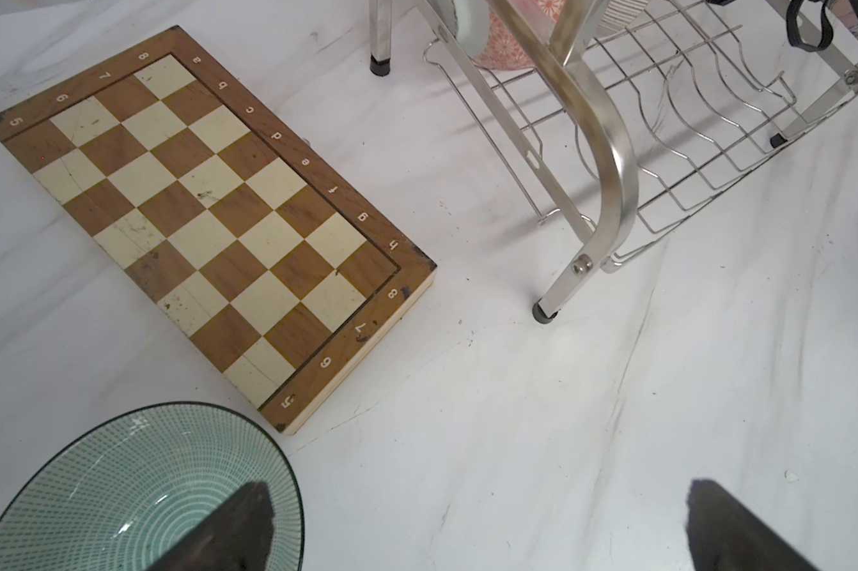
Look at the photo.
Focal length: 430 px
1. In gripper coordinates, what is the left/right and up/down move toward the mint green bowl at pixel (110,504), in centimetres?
left by 16.5, down by 9.0
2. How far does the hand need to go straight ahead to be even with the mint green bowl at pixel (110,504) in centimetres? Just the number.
6.8
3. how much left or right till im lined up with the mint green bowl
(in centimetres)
left by 16.5
